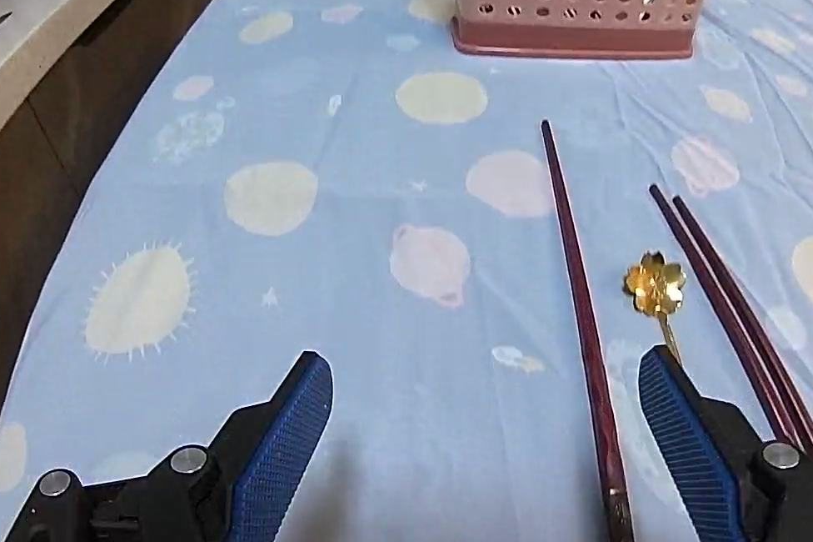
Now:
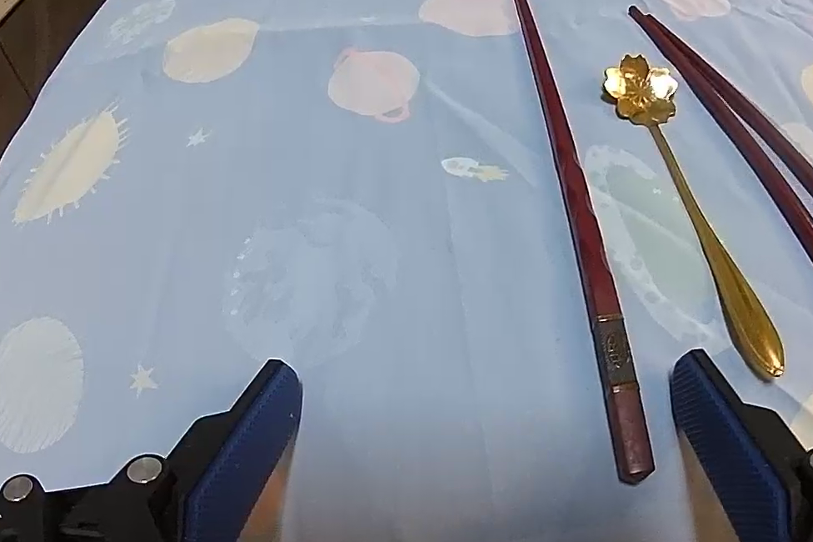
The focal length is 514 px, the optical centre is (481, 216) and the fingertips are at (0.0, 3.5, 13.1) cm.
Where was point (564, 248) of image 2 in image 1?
[586, 433]
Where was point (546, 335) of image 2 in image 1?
[571, 501]
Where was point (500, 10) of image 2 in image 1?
[538, 186]
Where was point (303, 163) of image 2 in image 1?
[374, 342]
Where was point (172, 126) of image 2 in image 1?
[242, 280]
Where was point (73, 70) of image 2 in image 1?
[125, 182]
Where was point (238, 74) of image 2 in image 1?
[301, 231]
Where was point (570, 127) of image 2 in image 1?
[596, 324]
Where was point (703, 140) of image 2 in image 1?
[702, 328]
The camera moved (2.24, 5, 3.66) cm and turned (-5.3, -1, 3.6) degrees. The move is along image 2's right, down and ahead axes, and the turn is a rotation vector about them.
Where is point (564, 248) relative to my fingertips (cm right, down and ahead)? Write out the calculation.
In image 1: (586, 433)
Lens distortion: too large to triangulate
Depth ~ 13.8 cm
Right of the camera = (x - centre x) * depth / focal length = (564 - 481) * 13.8 / 514 = 2.2 cm
Down from the camera = (y - centre y) * depth / focal length = (248 - 216) * 13.8 / 514 = 0.9 cm
Offset = (right, down, depth) - fingertips = (2.2, 0.9, 13.8) - (0.0, 3.5, 13.1) = (2.2, -2.6, 0.7) cm
Between the fingers? no
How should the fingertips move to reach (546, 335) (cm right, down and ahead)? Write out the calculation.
In image 1: (571, 501)
Lens distortion: too large to triangulate
Depth ~ 12.2 cm
Right of the camera = (x - centre x) * depth / focal length = (546 - 481) * 12.2 / 514 = 1.5 cm
Down from the camera = (y - centre y) * depth / focal length = (335 - 216) * 12.2 / 514 = 2.8 cm
Offset = (right, down, depth) - fingertips = (1.5, 2.8, 12.2) - (0.0, 3.5, 13.1) = (1.5, -0.7, -0.9) cm
Between the fingers? yes
